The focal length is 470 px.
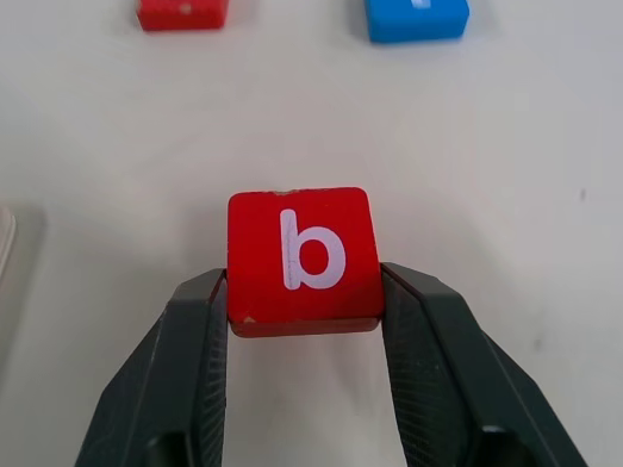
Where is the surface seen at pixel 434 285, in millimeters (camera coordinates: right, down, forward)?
(22, 9, 85)

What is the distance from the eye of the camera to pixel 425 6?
0.152 meters

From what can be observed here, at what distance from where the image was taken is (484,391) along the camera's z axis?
0.062 m

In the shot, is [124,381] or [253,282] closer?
[124,381]

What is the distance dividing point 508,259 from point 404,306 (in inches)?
1.95

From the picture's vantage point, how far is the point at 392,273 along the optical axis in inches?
3.75

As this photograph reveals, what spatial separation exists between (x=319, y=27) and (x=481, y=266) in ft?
0.324

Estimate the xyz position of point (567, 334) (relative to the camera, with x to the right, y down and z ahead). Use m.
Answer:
(0.059, 0.023, 0.112)

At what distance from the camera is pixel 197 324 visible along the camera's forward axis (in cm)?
7.1

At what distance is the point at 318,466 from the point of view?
0.097 metres

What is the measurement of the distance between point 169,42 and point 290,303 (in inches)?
4.63

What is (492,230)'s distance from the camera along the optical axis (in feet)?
0.407

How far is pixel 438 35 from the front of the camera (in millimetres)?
155

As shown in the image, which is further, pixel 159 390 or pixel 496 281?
pixel 496 281

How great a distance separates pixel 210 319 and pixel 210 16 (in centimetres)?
12.6

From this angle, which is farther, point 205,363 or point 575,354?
point 575,354

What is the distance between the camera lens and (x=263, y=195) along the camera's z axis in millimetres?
106

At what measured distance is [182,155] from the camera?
0.140 meters

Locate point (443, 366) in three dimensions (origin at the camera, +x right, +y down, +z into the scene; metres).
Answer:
(0.018, 0.018, 0.065)

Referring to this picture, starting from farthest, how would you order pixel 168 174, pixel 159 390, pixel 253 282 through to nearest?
1. pixel 168 174
2. pixel 253 282
3. pixel 159 390

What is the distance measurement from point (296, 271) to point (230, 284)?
1.4cm

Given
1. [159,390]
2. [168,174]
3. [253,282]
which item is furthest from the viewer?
[168,174]

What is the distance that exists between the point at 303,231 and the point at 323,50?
8.3 cm
